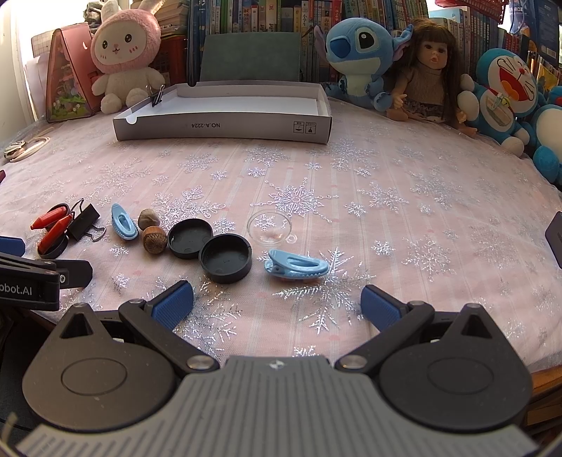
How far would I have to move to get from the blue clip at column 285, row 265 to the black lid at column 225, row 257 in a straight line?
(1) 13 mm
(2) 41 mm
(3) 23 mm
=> 2
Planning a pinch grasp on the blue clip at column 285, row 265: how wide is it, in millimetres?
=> 15 mm
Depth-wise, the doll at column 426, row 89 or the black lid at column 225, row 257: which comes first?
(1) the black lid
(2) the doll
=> 1
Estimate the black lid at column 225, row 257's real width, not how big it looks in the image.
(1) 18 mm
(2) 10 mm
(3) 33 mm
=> 3
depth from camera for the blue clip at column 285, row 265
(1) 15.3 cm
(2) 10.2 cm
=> 1
